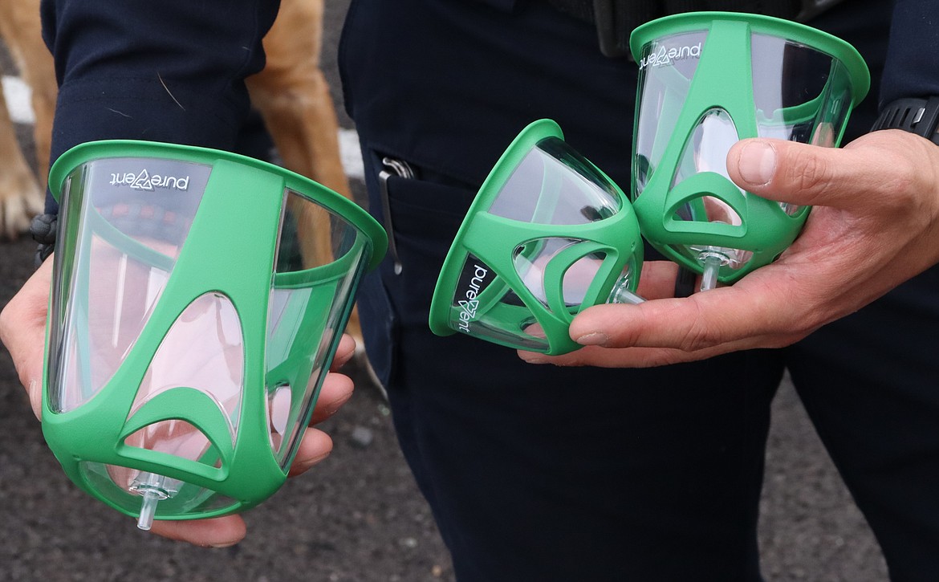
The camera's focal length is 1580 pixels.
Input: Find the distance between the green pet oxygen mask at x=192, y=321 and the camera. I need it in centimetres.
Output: 59.6 cm
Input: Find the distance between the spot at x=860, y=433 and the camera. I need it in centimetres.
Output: 77.8 cm
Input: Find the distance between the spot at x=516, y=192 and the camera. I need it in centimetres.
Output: 62.9 cm
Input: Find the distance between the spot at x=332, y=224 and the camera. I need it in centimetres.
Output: 63.4 cm
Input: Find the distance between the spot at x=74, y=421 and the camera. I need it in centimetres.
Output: 59.5 cm
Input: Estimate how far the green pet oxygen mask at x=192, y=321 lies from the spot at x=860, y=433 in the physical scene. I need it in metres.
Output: 0.353 m
